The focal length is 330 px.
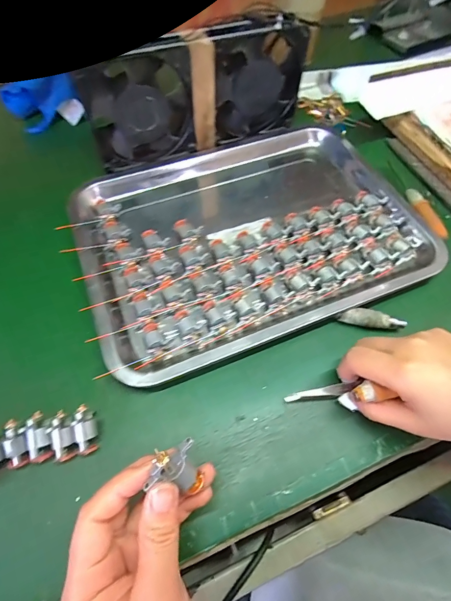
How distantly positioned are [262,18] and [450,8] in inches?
20.71

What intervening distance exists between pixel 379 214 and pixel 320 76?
0.939 feet

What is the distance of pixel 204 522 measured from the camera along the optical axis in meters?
0.23

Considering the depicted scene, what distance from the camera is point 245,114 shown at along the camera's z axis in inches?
16.74

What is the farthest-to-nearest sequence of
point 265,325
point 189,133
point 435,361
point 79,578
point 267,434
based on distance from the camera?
point 189,133 → point 265,325 → point 267,434 → point 435,361 → point 79,578

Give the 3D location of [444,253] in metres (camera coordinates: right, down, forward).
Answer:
(0.224, -0.048, 0.335)

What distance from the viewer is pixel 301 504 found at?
0.791 ft

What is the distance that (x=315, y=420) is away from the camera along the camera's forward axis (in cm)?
27.0

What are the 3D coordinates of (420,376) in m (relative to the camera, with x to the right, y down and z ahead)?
(0.128, 0.049, 0.214)

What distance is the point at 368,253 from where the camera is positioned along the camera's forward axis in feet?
1.13

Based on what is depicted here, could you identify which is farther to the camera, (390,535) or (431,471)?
(390,535)

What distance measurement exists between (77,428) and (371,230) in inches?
13.09

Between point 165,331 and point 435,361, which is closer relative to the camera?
point 435,361

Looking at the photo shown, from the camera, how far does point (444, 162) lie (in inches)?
15.36

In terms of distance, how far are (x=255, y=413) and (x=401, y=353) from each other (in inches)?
4.82

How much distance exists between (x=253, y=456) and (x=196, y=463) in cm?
4.4

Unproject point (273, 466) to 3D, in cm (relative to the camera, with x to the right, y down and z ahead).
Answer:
(3.7, 12.8, 25.3)

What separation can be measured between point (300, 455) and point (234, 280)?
0.16 m

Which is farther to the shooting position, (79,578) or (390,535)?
(390,535)

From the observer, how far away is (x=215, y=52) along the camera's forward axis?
1.135 ft

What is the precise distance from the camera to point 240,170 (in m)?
0.48

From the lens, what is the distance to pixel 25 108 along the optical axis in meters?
0.45

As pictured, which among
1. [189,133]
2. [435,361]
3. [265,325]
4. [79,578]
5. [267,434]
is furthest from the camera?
[189,133]
